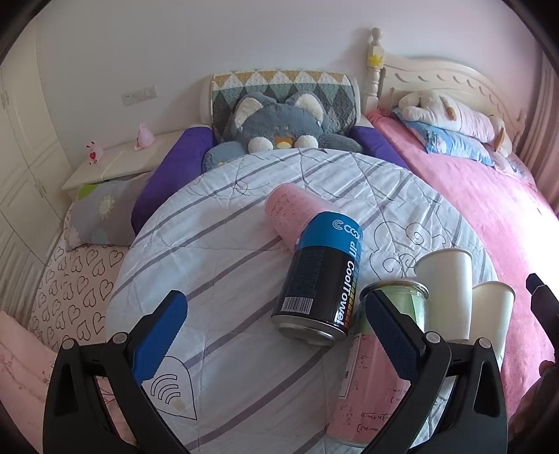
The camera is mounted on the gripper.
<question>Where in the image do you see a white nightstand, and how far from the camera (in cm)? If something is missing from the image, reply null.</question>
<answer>(115, 163), 95.4 centimeters</answer>
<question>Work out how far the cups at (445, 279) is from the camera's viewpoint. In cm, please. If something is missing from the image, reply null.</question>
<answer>15.1 centimeters</answer>
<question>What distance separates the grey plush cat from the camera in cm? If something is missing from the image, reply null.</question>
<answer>78.4 centimeters</answer>
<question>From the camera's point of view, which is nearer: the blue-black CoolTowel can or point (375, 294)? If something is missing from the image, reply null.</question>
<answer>point (375, 294)</answer>
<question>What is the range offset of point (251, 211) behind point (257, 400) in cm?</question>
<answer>15.2 centimeters</answer>
